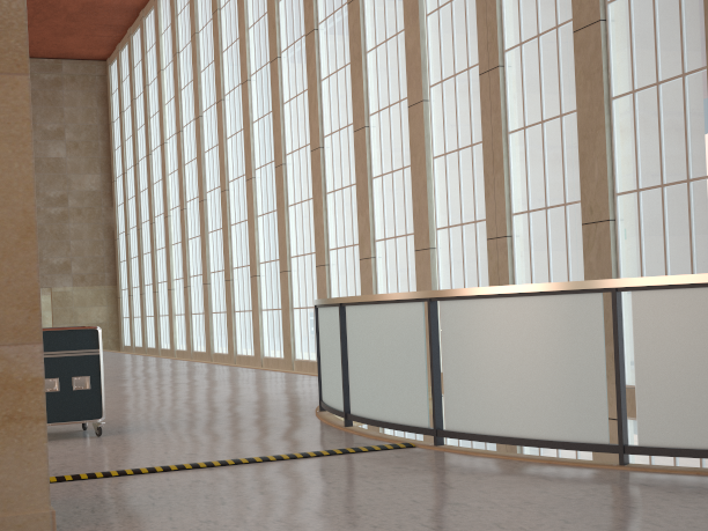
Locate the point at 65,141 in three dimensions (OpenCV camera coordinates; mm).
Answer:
(-17284, -7418, 60683)

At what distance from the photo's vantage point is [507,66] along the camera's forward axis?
2152cm

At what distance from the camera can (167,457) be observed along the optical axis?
454 inches

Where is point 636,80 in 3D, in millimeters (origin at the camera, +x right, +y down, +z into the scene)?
(4754, -3109, 17869)

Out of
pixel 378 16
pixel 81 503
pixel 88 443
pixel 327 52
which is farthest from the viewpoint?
pixel 327 52

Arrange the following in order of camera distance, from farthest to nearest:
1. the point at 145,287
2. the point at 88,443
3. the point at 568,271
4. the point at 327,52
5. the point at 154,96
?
the point at 145,287, the point at 154,96, the point at 327,52, the point at 568,271, the point at 88,443

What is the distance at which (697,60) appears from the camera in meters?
16.6

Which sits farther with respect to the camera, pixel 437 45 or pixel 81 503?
pixel 437 45

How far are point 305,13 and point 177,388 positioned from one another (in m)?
13.7

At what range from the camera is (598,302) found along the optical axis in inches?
390

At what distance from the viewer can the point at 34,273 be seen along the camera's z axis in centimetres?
771

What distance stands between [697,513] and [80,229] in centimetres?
5654

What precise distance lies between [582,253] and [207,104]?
25.9 meters

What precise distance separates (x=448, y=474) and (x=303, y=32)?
24254 mm

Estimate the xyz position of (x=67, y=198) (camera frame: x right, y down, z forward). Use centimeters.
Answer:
(-1714, -403, 6052)

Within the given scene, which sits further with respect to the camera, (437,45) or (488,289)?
(437,45)

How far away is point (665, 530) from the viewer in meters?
7.05

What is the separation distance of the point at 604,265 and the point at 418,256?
7124 mm

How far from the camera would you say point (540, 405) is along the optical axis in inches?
407

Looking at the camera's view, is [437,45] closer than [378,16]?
Yes

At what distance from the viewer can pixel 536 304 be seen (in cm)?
1038

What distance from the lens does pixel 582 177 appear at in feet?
62.5

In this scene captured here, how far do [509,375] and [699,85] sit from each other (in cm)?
802
